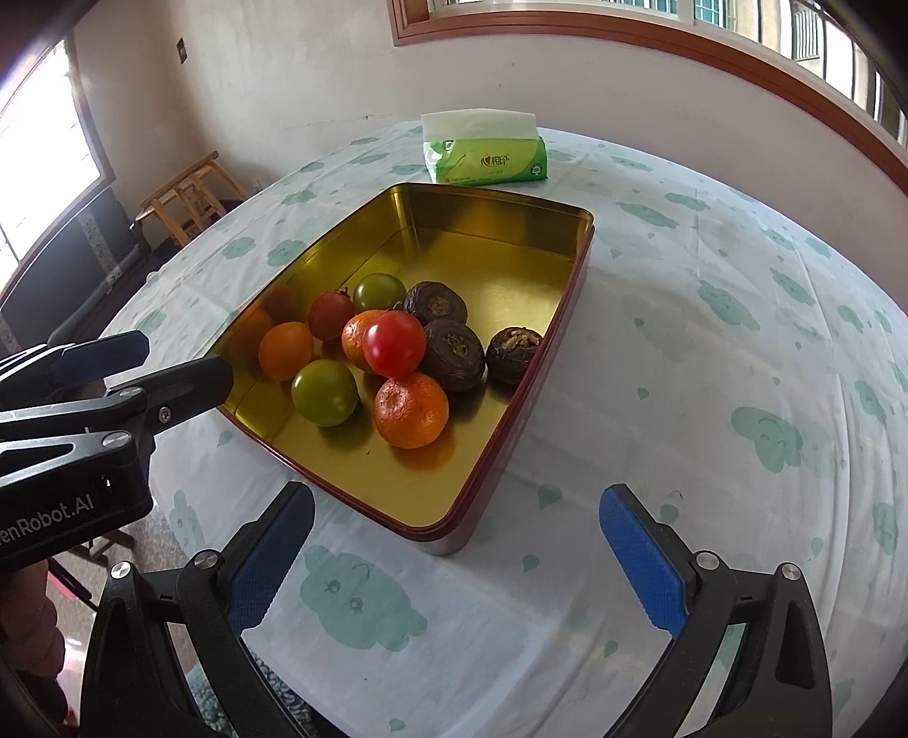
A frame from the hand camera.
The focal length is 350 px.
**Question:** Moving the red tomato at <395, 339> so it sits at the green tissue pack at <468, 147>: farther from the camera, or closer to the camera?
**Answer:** Farther.

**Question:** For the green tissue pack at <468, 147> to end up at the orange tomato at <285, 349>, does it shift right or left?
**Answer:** Left.

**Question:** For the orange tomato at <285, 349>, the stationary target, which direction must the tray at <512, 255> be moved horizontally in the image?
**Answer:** Left.

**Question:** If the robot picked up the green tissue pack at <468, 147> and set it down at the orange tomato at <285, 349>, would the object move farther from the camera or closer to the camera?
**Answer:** Closer.

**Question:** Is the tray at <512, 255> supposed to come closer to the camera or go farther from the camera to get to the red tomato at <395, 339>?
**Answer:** Closer.

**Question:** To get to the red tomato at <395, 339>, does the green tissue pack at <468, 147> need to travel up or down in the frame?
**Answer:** Down.

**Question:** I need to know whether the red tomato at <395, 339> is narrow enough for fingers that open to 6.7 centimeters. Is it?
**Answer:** Yes.

